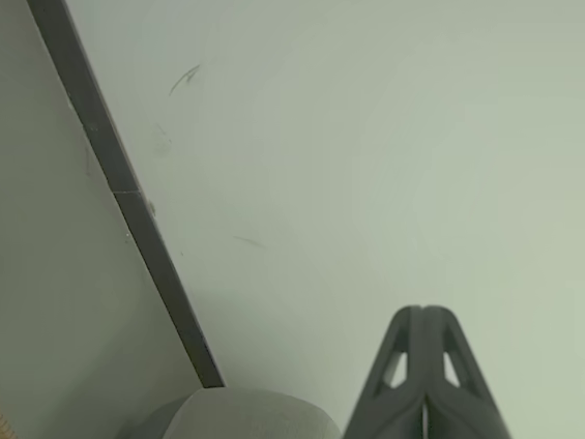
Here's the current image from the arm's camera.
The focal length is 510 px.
From the camera's viewpoint, the farther of pixel x=197, y=220 and pixel x=417, y=169 is pixel x=197, y=220.
The real-world distance between pixel x=517, y=243 and pixel x=359, y=233 is approximately 0.205m.
In camera coordinates, pixel x=119, y=21 has a depth of 0.680m.
Pixel x=178, y=23 appears at a camera distance of 0.642m.
The estimated depth of pixel x=420, y=208 from the camera is 0.622m.
